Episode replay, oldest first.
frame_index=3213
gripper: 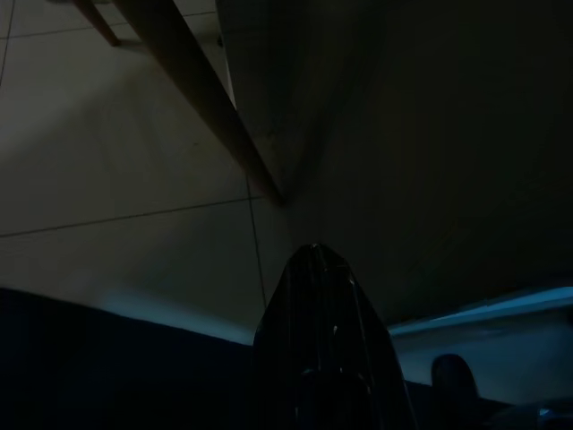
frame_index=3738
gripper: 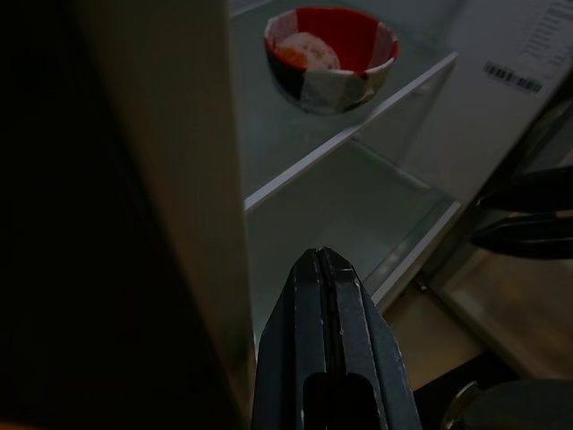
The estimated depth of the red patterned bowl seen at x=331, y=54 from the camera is 36.3 cm.
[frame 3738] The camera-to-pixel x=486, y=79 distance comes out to 47.1 cm.
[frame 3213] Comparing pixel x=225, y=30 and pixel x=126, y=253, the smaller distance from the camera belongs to pixel x=225, y=30.
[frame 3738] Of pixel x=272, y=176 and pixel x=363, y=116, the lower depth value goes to pixel x=272, y=176.
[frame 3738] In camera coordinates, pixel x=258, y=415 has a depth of 6.3 cm.
